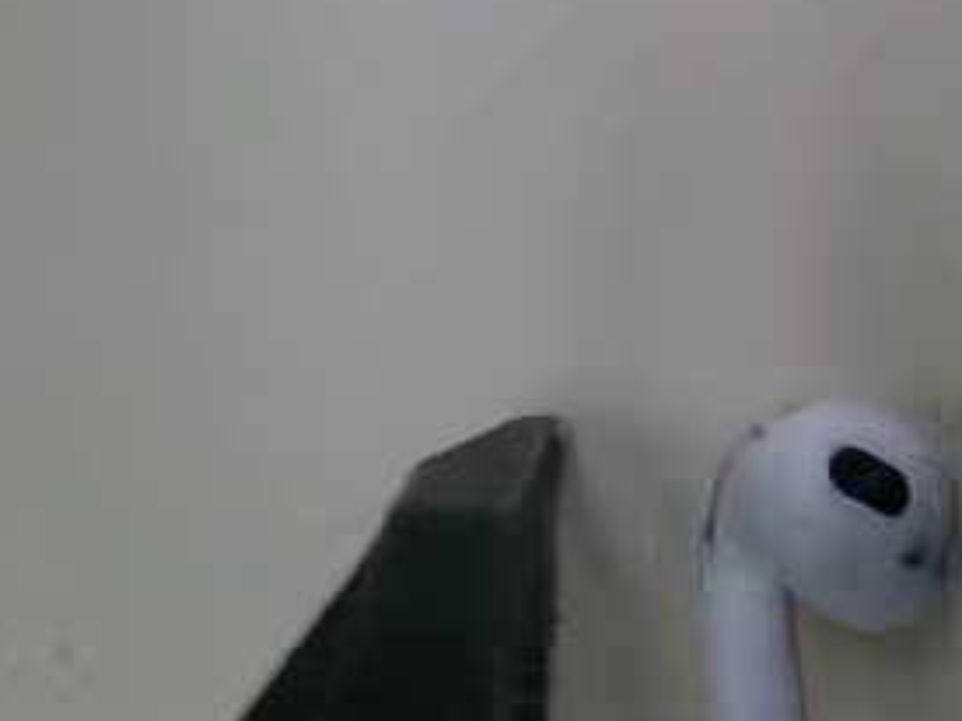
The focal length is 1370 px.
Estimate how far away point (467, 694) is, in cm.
6.8
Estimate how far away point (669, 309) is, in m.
0.103
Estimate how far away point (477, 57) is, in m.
0.103
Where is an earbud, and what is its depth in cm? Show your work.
Pixel: (837, 502)
Edges: (697, 607), (935, 607)
Size in pixels = 935 - 697 = 238 px
Actual size ≈ 1.7 cm
Distance = focal length × actual size / size in pixels = 1370 × 1.7 / 238 = 9.8 cm
